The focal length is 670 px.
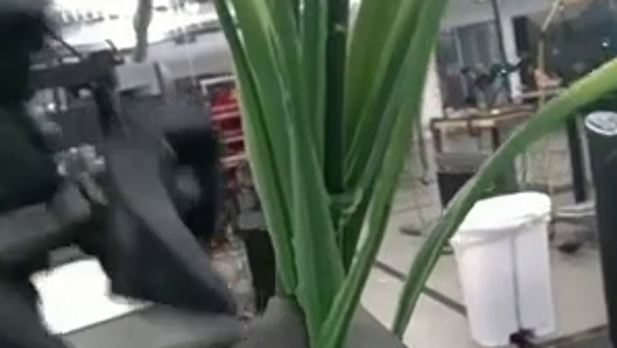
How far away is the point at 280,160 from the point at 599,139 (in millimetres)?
2288

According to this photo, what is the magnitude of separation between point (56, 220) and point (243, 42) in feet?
0.514

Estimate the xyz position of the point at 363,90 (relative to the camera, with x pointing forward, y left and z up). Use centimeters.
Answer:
(9.4, -0.7, 1.1)

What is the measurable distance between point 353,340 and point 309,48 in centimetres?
4.0

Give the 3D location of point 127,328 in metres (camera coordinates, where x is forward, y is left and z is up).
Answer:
(0.823, 0.230, -0.195)

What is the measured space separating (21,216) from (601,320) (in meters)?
3.238

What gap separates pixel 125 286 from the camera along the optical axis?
0.237 m

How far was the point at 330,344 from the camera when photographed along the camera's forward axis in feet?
0.281

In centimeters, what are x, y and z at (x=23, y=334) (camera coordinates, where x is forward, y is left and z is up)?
(16.7, 7.4, -4.2)

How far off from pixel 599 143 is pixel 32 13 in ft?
7.272

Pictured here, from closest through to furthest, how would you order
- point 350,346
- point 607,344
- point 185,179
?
point 350,346 → point 185,179 → point 607,344

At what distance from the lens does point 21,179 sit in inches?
8.75

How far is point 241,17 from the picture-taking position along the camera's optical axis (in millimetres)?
93

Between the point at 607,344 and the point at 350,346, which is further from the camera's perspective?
the point at 607,344

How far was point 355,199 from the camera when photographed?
0.098 m

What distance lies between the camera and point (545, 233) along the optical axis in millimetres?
3025

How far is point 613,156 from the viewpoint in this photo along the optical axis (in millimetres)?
2180

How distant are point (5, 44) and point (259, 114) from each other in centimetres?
15.7

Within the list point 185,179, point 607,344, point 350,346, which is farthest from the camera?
point 607,344

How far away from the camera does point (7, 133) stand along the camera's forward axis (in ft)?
0.740

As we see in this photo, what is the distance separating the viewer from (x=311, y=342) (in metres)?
0.088
